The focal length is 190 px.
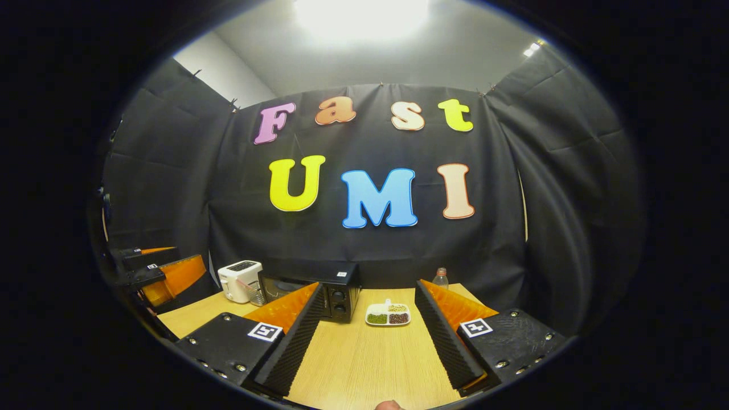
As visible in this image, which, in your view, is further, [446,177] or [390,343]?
[446,177]

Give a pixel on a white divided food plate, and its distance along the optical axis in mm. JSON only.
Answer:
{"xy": [388, 314], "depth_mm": 537}

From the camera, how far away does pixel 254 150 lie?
89.1 cm

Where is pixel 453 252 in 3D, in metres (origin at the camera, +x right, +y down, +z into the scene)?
(0.408, 0.229, 0.762)

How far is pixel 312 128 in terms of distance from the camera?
90.5cm

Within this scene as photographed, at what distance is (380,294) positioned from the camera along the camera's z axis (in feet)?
2.388

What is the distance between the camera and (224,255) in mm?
801

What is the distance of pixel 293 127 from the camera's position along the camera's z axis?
0.915 m

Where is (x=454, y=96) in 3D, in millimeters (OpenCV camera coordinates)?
(573, -834, 868)

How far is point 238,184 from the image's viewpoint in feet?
2.824

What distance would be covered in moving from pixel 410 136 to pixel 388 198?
1.276 feet

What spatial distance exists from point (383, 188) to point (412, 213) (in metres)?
0.179

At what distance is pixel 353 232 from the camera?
0.820m

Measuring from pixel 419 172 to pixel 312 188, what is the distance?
0.515 meters

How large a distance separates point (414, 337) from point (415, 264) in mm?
417

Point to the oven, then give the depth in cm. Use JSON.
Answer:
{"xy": [336, 293], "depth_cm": 48.9}

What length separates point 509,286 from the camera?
2.172 ft

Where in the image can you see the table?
[364, 364]

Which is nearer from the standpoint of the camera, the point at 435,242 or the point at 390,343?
the point at 390,343

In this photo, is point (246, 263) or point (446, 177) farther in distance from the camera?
point (446, 177)
